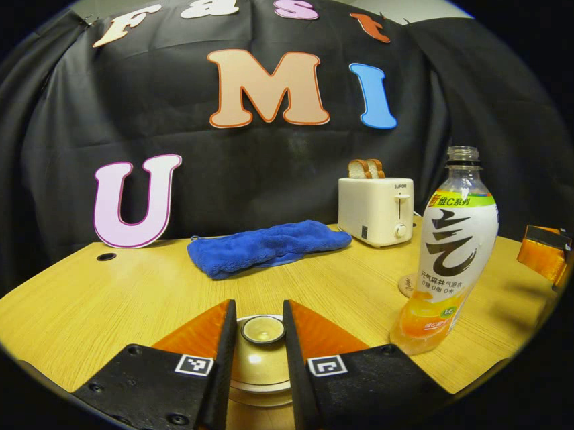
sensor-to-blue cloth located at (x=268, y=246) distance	40 cm.
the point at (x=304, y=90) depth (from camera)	56 cm.
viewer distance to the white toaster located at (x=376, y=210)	42 cm.
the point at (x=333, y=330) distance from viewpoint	11 cm.
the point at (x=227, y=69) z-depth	49 cm.
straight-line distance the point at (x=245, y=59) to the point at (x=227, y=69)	7 cm.
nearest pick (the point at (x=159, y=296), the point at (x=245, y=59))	The point at (x=159, y=296).
